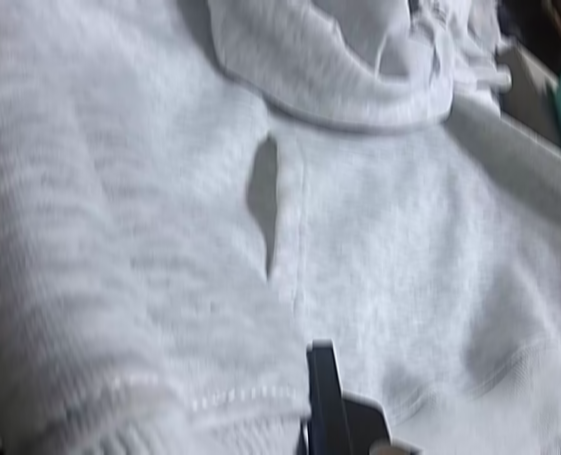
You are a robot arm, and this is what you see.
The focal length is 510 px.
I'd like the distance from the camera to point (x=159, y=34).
It's about 9.9 inches away.

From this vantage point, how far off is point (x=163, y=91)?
I'd estimate 9.2 inches.

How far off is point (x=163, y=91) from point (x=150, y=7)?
I get 2.4 inches.

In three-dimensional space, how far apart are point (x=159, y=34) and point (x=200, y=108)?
It's about 2.1 inches.

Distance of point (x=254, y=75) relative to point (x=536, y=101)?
It comes to 18.8 inches.

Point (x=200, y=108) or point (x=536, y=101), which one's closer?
Going with point (x=200, y=108).

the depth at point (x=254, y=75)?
That's 10.3 inches.

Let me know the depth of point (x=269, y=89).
Its depth is about 10.4 inches.

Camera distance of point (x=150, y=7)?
About 10.0 inches from the camera.

